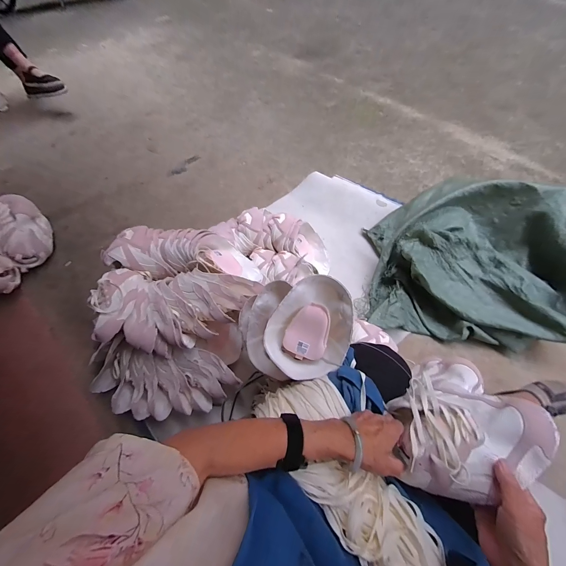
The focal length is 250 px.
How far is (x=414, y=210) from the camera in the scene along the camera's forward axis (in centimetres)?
97.0

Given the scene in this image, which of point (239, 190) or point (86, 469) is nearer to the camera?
point (86, 469)

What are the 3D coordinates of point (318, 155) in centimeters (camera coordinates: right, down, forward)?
(19.3, -69.6, 137.7)

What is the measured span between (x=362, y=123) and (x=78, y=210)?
1.612 m

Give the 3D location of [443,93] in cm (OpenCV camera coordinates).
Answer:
(112.8, -133.1, 177.4)

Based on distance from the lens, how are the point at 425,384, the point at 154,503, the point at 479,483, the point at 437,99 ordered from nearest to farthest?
1. the point at 154,503
2. the point at 479,483
3. the point at 425,384
4. the point at 437,99

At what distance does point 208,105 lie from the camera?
163.3 cm

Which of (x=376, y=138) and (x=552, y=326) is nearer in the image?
(x=552, y=326)

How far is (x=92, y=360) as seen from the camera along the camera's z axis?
81.0cm

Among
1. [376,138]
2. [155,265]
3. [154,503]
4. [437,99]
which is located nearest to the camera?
[154,503]

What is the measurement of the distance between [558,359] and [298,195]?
1.170m

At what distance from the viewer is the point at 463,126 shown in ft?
4.980

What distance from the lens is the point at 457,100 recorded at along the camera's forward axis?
1.723 meters

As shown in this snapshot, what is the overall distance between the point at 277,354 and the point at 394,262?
61.8cm

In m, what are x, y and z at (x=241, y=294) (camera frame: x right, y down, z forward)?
(-0.110, 0.030, 0.667)

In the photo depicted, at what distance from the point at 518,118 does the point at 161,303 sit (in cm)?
230.1

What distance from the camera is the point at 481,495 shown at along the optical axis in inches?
13.10

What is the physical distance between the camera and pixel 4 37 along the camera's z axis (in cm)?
134.9

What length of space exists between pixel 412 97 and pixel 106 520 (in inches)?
90.48

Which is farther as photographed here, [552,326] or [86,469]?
[552,326]

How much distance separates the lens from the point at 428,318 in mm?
900

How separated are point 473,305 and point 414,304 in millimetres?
174

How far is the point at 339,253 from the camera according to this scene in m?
1.050
